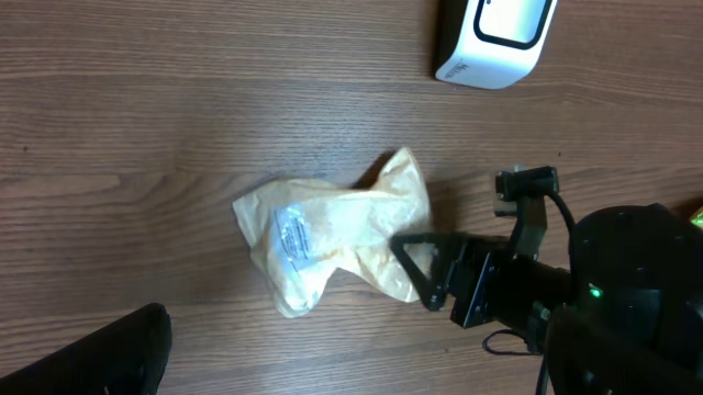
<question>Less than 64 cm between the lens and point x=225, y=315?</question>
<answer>yes</answer>
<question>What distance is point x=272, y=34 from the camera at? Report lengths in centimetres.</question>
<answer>34.4</answer>
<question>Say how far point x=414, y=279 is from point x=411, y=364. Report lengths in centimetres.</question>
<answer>14.6</answer>
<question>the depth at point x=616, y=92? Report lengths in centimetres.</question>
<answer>44.4</answer>
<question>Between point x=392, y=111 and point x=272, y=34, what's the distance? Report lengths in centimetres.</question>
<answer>14.1</answer>
